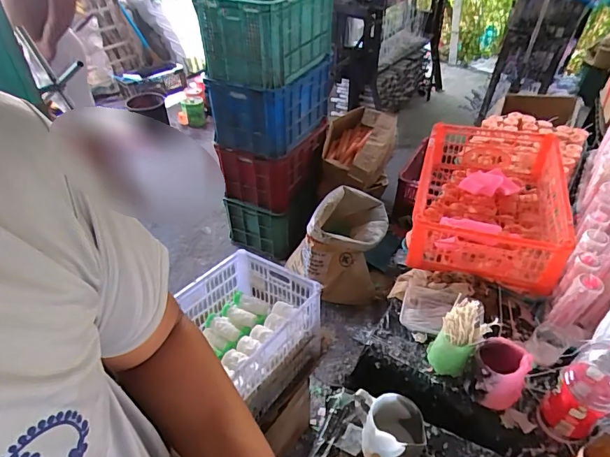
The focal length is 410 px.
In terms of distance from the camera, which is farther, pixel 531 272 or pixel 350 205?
pixel 350 205

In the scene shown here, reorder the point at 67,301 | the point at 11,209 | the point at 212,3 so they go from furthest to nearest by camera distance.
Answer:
the point at 212,3, the point at 67,301, the point at 11,209

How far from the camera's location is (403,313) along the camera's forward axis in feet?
2.95

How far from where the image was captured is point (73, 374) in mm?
234

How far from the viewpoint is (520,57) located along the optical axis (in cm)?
234.8

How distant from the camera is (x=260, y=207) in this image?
176.2cm

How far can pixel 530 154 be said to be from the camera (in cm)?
119.6

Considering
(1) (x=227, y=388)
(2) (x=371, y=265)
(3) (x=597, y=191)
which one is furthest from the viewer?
(2) (x=371, y=265)

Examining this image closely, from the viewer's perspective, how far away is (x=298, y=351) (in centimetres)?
106.2

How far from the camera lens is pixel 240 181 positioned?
68.31 inches

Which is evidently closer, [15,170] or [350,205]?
[15,170]

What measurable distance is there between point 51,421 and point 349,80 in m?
2.55

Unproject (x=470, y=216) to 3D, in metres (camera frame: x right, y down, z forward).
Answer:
(0.423, -0.031, 1.055)

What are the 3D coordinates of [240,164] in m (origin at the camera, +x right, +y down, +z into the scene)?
(-0.262, -0.259, 1.670)

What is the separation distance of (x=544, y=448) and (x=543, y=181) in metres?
0.68

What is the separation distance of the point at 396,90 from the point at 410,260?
2.05 m

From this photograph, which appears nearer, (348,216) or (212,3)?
(212,3)

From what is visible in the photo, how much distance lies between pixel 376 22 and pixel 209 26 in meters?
1.36

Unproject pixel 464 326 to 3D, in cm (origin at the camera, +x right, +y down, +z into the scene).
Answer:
(27.8, 17.2, 72.0)

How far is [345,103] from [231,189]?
1.23 metres

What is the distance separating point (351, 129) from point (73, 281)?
1839 mm

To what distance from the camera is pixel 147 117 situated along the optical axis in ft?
8.74

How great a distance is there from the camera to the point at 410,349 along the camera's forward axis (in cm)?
84.2
